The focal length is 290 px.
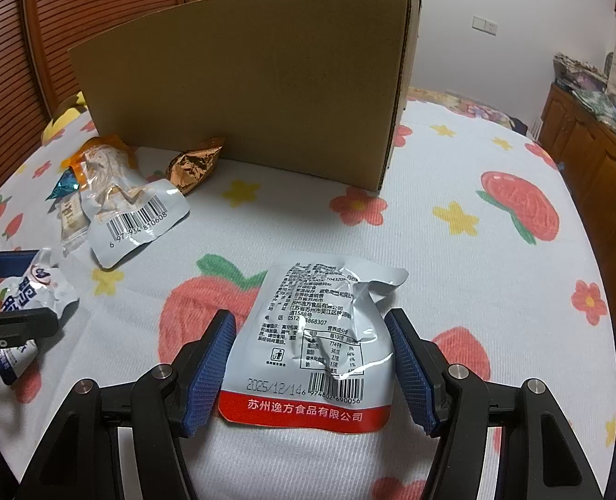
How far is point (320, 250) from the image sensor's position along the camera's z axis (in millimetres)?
149

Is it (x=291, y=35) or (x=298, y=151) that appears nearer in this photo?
(x=291, y=35)

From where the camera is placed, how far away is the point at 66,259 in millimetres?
144

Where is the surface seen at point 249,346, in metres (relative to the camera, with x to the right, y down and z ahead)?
(-0.023, 0.037, 0.104)

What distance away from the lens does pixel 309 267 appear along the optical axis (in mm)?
131

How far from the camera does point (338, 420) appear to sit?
0.305ft

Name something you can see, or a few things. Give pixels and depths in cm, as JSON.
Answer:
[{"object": "red-trimmed pouch", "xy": [311, 344], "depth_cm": 10.1}]

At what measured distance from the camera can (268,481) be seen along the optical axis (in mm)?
81

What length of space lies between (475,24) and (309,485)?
2.111m

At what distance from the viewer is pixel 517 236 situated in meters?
0.154

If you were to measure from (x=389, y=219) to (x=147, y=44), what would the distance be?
0.200m

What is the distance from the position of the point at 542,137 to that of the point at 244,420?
2196 millimetres

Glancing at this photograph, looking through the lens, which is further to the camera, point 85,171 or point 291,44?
point 85,171

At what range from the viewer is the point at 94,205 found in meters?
0.150

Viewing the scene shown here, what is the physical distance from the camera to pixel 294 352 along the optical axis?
0.329 feet

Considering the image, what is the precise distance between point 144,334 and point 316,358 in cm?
8.4

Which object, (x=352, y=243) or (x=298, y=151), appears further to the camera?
(x=298, y=151)

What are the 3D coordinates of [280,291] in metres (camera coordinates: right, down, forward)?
(-0.012, 0.018, 0.121)
